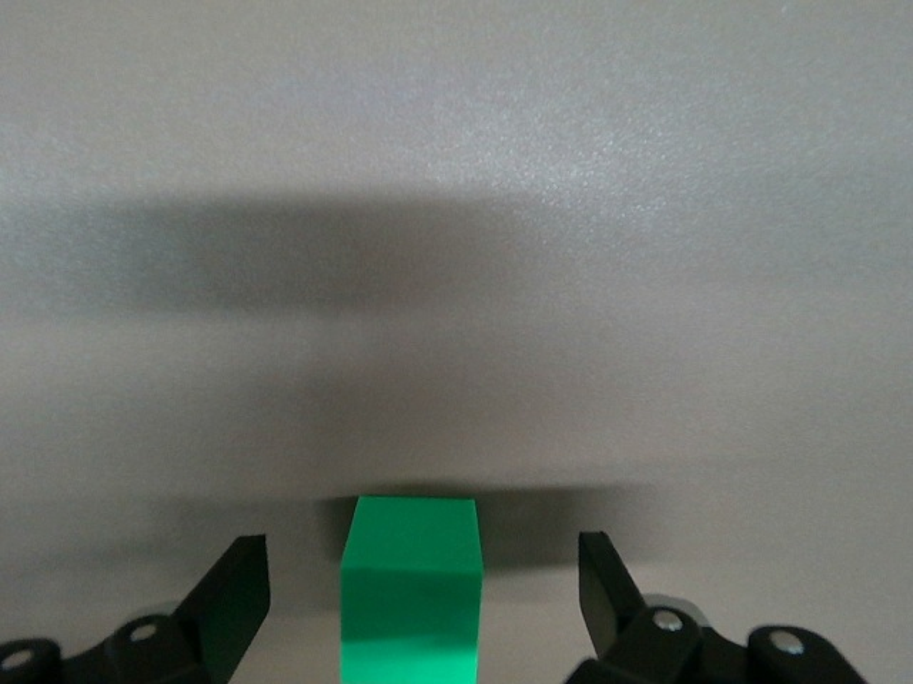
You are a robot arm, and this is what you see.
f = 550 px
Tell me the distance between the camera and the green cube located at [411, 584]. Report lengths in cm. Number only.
13.0
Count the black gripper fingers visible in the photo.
There are two black gripper fingers.
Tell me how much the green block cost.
Can't tell its price from a photo.
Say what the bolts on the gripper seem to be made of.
Shiny metal, it seems.
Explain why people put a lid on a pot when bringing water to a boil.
A lid traps heat and steam, so the water boils sooner.
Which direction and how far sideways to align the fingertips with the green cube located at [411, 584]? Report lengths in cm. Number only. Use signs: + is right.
-0.1
